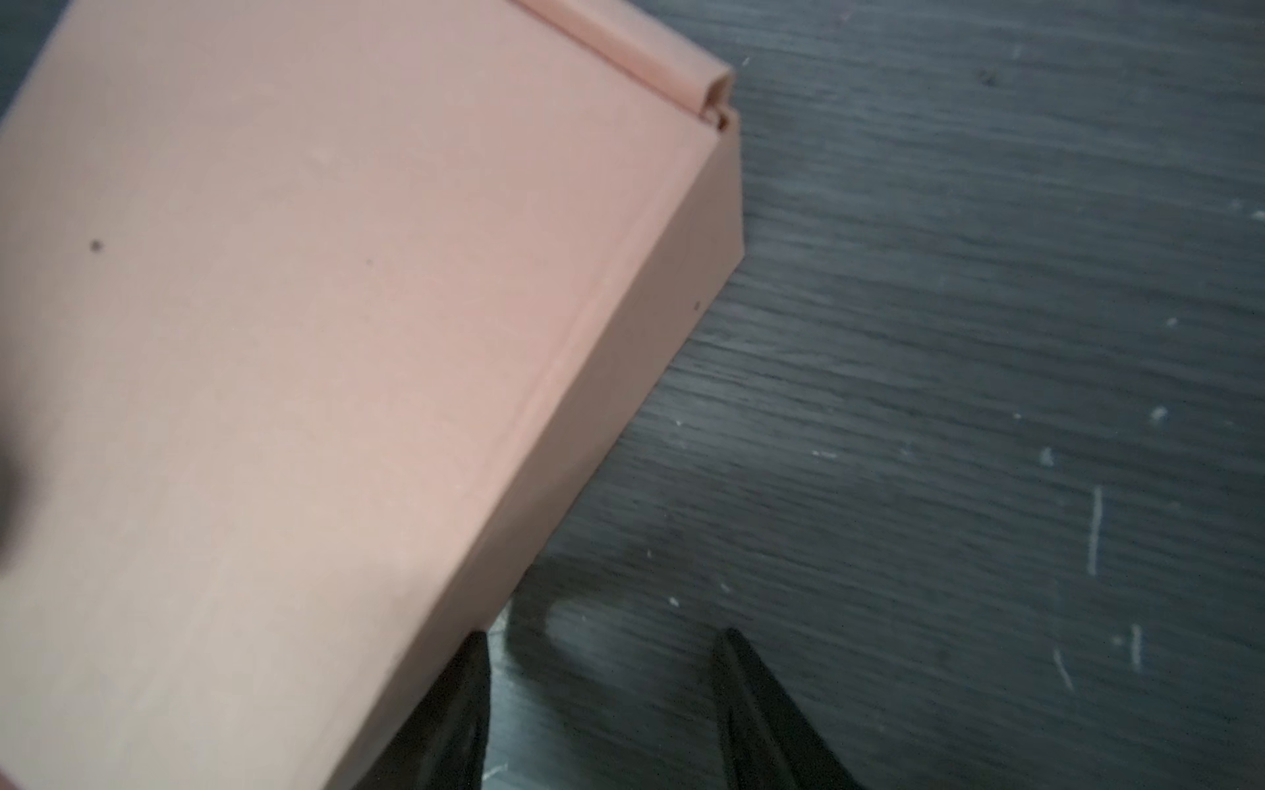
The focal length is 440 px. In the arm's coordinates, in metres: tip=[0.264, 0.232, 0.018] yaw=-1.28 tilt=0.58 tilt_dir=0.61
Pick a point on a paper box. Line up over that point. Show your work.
Paper box: at (371, 234)
Going straight down, the gripper lands at: (605, 636)
Gap right in the image ≈ -0.028 m
Gap up in the image ≈ 0.072 m
Image right, in the arm's axes = (cos(yaw), sin(yaw)) = (cos(-1.28), sin(-1.28)) = (0.287, -0.958)
Image up, in the arm's axes = (-sin(yaw), cos(yaw)) = (0.958, 0.287)
Move = gap right × image right + gap up × image up = -0.028 × (0.287, -0.958) + 0.072 × (0.958, 0.287) = (0.061, 0.047) m
Target = tip + move = (0.264, 0.232) + (0.061, 0.047) = (0.325, 0.279) m
Distance to move = √(0.061² + 0.047²) = 0.077 m
Lined up to begin with (within 0.02 m)? 0.077 ≥ 0.02, so no
